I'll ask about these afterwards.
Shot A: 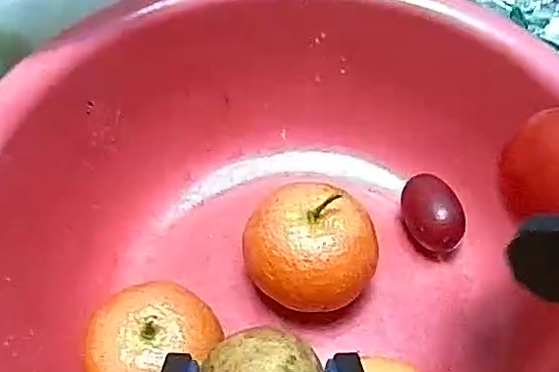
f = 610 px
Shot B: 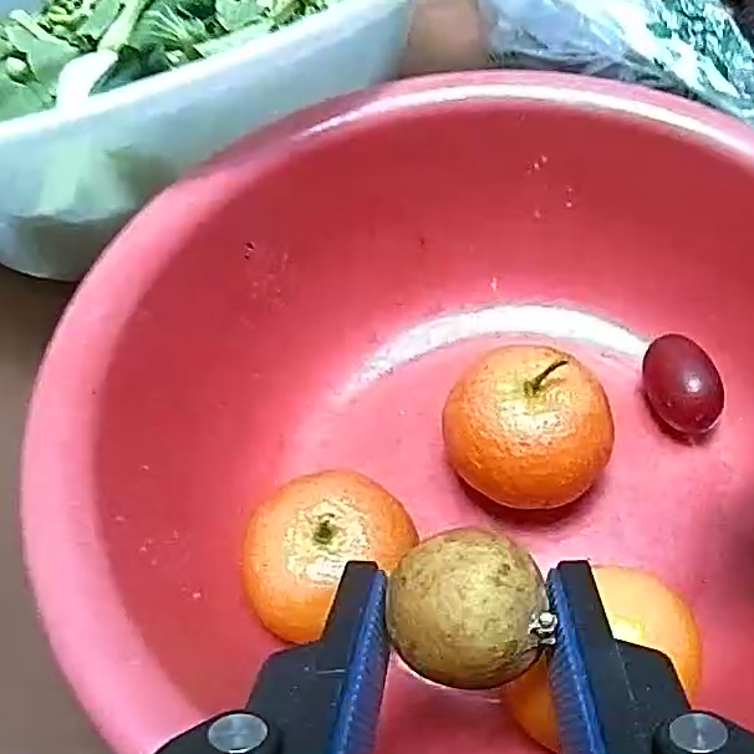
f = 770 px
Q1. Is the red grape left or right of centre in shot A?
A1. Right.

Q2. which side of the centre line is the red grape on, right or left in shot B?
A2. Right.

